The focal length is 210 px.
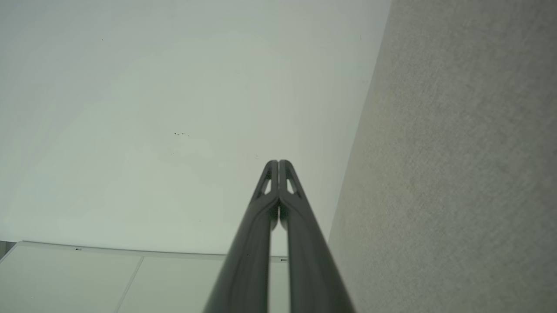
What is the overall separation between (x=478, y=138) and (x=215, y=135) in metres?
0.647

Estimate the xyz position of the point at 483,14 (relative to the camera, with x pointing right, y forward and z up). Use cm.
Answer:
(14.4, 13.8, 9.6)

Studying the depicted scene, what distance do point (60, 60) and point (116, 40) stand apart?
0.591ft

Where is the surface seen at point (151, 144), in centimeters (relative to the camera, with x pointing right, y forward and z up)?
(-42.8, 71.2, 2.7)

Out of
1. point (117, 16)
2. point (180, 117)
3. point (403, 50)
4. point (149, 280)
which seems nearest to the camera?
point (403, 50)

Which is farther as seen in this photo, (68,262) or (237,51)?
(68,262)

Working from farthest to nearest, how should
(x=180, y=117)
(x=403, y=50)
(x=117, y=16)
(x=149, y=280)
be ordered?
(x=149, y=280)
(x=180, y=117)
(x=117, y=16)
(x=403, y=50)

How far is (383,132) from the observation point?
28.3 centimetres

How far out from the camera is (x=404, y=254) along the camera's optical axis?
232 millimetres

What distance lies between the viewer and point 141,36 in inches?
20.68

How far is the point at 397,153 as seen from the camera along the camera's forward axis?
0.810 ft

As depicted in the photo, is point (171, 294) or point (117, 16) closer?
point (117, 16)

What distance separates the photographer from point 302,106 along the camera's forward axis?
2.043 ft

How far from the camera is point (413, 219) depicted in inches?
8.54

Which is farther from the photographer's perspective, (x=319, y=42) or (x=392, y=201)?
(x=319, y=42)

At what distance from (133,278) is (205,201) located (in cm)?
42.8

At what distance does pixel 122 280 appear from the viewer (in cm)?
81.2

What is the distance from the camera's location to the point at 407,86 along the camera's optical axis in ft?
0.753

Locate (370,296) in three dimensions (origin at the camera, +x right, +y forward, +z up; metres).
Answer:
(0.142, 0.315, -0.219)

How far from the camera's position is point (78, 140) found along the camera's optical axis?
673 millimetres

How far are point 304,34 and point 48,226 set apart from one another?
1.352m

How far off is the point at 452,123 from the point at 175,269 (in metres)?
1.051

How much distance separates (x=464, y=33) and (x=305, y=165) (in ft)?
2.021
